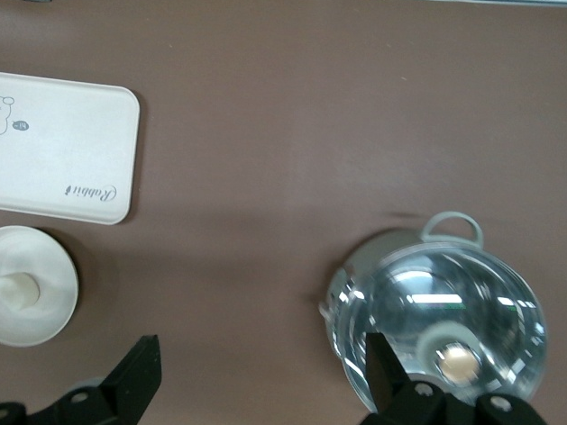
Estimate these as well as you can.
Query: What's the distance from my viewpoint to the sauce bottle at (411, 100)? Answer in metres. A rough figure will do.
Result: I can't answer that: there isn't a sauce bottle in the photo.
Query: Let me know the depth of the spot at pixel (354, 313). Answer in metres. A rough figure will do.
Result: Close to 0.44 meters.
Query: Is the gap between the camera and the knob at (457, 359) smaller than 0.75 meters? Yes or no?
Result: yes
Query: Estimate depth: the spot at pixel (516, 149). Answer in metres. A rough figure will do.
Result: The depth is 0.52 meters.
